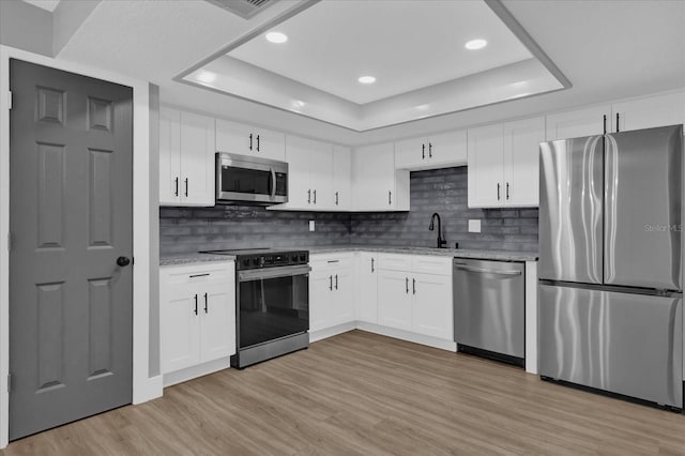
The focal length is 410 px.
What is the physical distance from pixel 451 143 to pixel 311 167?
1515mm

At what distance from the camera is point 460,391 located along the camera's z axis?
3.00m

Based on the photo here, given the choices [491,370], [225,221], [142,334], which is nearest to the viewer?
[142,334]

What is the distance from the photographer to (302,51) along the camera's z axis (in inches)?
116

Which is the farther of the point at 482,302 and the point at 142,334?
the point at 482,302

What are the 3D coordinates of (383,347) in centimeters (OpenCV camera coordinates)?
(41, 120, 409)

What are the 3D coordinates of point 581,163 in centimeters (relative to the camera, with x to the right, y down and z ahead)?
(178, -48, 304)

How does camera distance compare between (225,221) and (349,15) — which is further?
(225,221)

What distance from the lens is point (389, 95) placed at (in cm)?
392

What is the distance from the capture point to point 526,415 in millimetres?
2615

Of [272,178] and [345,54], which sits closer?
[345,54]

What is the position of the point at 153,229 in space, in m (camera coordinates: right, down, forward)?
(-1.34, 0.01, 2.90)

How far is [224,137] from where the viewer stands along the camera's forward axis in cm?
370

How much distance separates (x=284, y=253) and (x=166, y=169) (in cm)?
124

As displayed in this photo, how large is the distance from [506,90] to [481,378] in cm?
228

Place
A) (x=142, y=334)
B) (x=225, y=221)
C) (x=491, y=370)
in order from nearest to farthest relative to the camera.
(x=142, y=334)
(x=491, y=370)
(x=225, y=221)

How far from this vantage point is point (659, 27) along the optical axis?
202cm

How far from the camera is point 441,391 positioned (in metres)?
3.00

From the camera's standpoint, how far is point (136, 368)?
280cm

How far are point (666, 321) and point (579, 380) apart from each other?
0.72 m

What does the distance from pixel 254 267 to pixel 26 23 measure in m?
2.21

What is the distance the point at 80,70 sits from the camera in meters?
2.54

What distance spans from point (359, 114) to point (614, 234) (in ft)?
8.24
